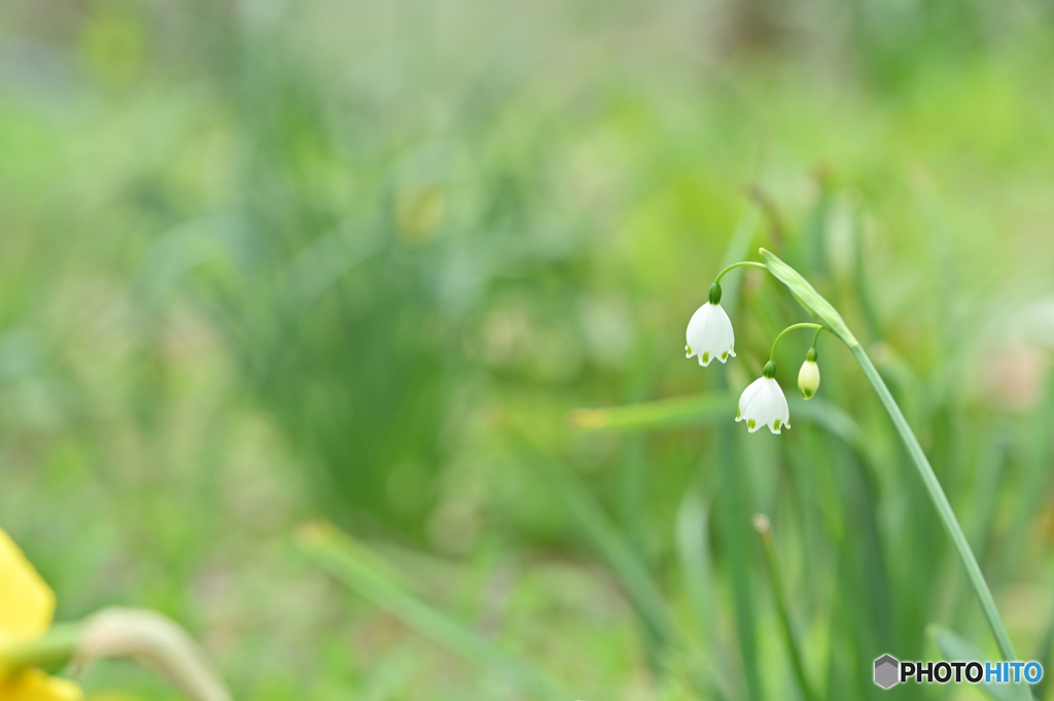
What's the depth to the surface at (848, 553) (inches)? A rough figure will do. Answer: About 22in.
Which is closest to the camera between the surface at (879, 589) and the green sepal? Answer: The green sepal.
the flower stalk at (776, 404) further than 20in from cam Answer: Nope.
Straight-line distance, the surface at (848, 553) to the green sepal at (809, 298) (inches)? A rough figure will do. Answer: About 8in.
